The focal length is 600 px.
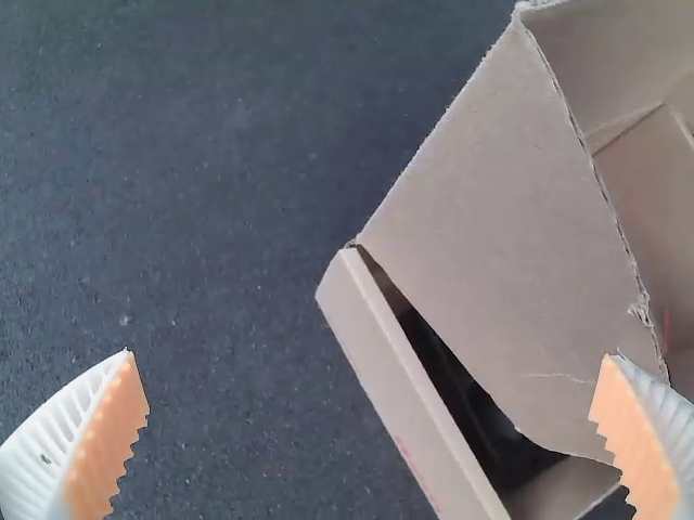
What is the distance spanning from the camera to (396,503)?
264 millimetres

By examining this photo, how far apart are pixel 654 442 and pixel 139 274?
23.6 cm

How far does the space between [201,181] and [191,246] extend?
0.034 m

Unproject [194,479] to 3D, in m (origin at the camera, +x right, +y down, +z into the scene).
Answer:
(-0.081, 0.094, 0.245)

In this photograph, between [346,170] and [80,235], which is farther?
[346,170]

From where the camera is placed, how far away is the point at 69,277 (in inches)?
10.00

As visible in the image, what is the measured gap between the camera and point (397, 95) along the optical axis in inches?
12.68

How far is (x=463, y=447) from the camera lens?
19.3cm

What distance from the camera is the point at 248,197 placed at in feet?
0.940

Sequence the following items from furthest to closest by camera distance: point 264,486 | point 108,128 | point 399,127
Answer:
point 399,127, point 108,128, point 264,486

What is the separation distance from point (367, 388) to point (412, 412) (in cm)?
5.4

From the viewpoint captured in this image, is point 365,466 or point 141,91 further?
point 141,91

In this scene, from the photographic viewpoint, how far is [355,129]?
31.0 cm

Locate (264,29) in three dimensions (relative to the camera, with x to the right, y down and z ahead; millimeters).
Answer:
(-63, -139, 315)

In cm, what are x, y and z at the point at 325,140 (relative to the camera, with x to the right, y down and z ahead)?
(-2.5, -6.8, 30.4)

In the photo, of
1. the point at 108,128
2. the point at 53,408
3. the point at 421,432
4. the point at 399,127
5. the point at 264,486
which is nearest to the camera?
the point at 53,408

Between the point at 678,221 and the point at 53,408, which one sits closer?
the point at 53,408

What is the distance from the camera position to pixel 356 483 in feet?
0.859

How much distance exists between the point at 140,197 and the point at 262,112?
0.079 metres

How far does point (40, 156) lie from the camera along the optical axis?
0.265m

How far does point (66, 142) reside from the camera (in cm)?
27.0

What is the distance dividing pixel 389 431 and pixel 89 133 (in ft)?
0.705

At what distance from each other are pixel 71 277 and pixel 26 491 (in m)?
0.200
